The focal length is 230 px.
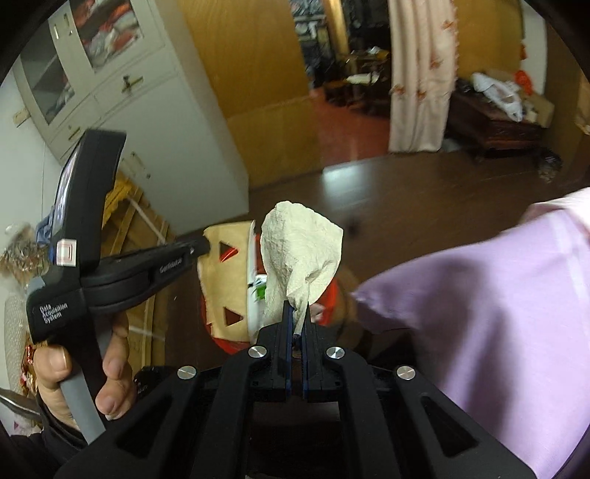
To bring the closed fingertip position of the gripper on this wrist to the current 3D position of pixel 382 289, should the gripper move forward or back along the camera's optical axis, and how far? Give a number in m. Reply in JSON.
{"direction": "forward", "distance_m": 0.042}

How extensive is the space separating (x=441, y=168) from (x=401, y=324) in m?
1.569

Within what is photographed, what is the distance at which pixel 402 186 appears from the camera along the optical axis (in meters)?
1.235

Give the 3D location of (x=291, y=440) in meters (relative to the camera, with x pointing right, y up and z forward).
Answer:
(-0.018, -0.659, 0.587)

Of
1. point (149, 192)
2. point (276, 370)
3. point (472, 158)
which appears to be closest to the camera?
point (276, 370)

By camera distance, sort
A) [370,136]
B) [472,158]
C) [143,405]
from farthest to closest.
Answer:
[370,136]
[472,158]
[143,405]

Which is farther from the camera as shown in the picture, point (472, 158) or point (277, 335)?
point (472, 158)

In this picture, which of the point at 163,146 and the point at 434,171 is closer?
the point at 163,146

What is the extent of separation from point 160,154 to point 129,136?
181 mm

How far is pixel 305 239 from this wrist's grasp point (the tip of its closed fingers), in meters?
0.047

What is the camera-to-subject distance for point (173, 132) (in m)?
0.759

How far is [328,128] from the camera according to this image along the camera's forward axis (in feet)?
6.614

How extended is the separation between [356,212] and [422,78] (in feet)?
3.573

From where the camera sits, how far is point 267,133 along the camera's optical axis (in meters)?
1.256

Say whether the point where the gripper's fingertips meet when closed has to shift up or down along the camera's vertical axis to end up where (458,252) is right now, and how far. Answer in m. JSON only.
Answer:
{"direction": "up", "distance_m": 0.036}

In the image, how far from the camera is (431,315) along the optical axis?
131 millimetres

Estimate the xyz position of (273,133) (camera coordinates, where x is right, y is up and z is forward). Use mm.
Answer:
(-144, 725, 1267)

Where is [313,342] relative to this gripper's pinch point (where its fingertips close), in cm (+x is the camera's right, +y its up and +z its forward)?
(0.6, -0.1, -4.0)

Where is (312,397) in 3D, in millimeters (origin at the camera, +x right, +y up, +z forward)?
(6, -50, 66)

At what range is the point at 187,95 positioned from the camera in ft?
2.141

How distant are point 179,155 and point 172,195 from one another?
0.238m

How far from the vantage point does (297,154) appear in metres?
1.420

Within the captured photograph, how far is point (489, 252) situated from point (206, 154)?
3.434 ft

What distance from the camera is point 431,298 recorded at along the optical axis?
0.434 feet

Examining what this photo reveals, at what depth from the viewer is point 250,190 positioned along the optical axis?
1.447m

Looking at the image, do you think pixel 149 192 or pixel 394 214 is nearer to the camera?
pixel 149 192

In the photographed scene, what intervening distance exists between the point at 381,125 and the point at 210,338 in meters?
2.293
